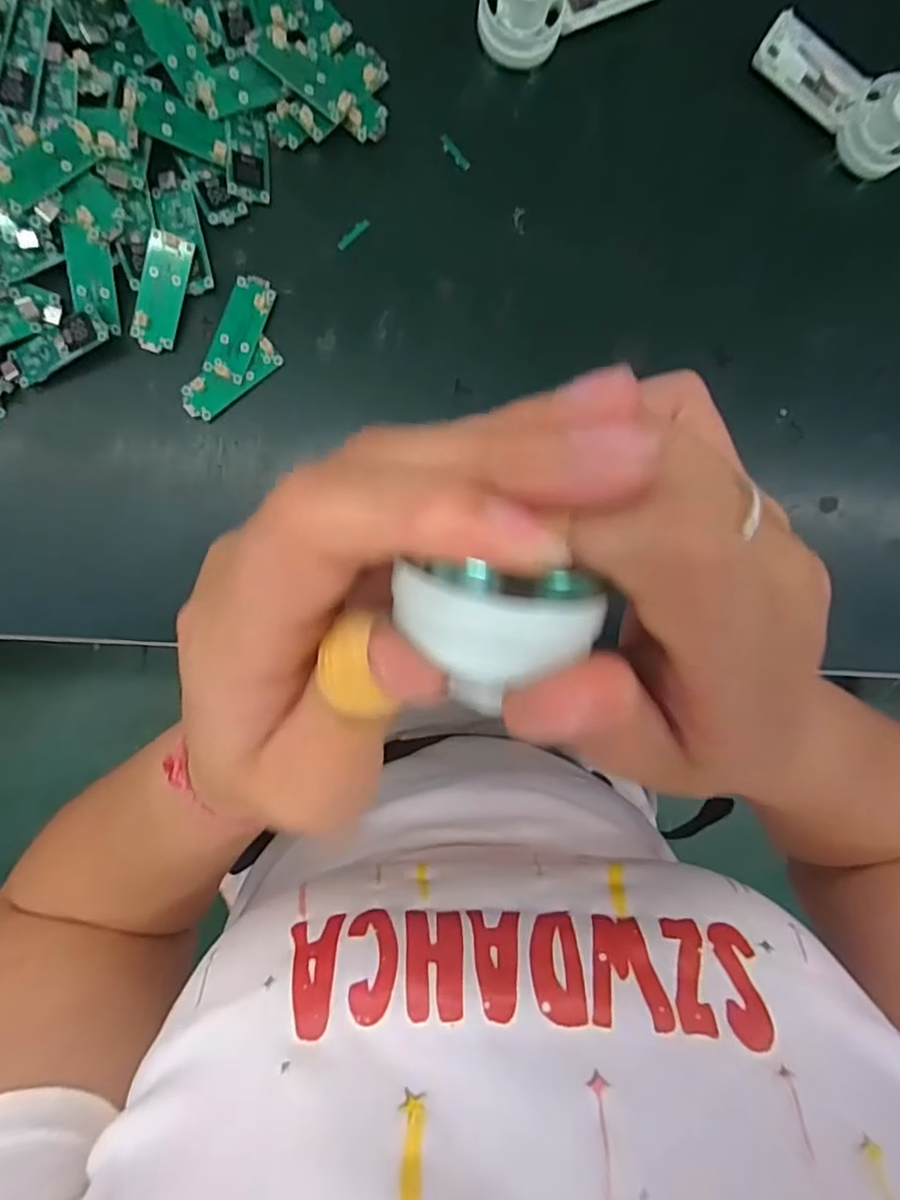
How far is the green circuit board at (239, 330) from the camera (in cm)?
28.1
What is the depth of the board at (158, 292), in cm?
27.3
